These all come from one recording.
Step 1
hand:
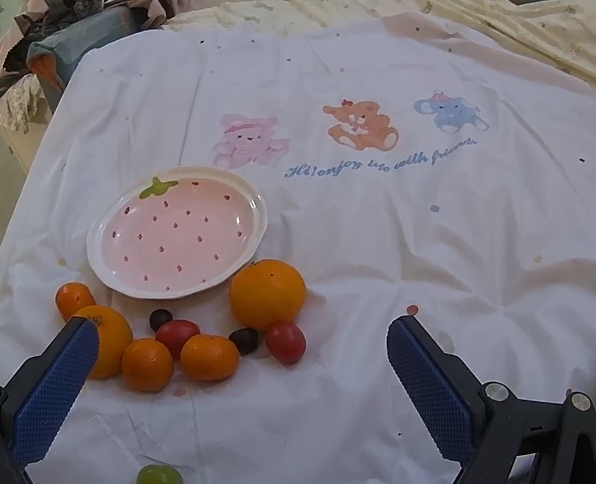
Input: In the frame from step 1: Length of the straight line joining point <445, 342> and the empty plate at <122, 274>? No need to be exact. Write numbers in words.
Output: twelve inches
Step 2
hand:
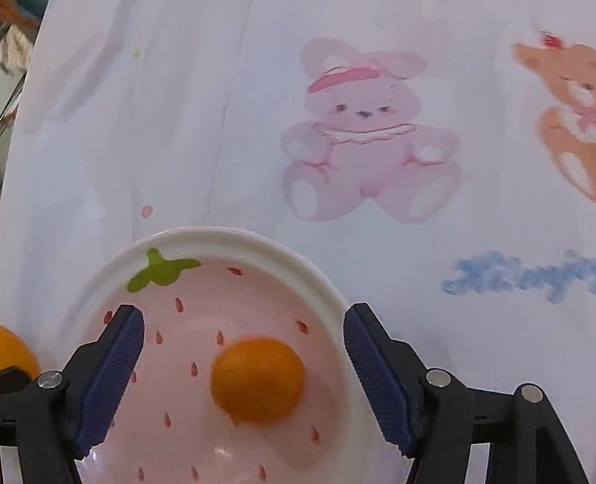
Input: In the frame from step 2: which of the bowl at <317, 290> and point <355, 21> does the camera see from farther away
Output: point <355, 21>
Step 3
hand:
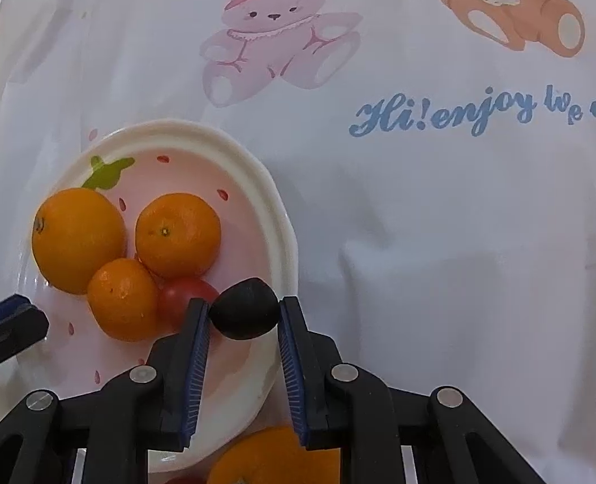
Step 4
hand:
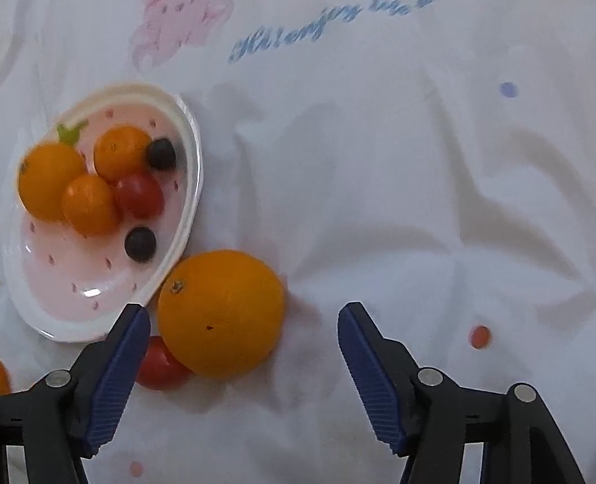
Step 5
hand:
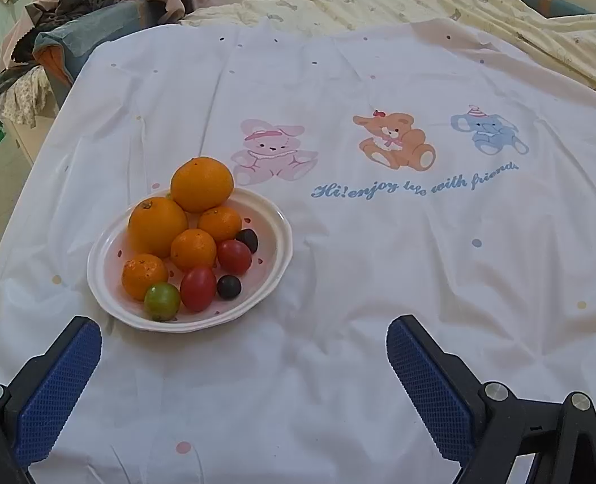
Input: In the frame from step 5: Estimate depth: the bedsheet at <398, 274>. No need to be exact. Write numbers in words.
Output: twelve inches
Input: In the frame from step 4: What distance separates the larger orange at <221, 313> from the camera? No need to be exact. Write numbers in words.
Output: six inches
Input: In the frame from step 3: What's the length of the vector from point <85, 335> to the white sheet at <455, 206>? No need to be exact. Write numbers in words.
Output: nine inches
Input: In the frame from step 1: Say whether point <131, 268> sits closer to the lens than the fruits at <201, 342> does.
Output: no
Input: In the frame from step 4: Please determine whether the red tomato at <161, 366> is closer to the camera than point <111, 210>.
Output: yes
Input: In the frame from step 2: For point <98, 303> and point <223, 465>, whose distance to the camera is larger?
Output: point <98, 303>
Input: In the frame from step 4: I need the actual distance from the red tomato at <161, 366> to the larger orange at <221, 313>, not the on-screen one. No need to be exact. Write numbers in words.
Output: two inches
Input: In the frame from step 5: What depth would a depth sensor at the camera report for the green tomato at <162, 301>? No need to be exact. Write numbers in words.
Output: ten inches
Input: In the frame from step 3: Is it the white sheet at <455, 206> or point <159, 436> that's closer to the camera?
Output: point <159, 436>
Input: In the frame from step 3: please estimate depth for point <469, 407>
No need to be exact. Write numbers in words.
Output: three inches
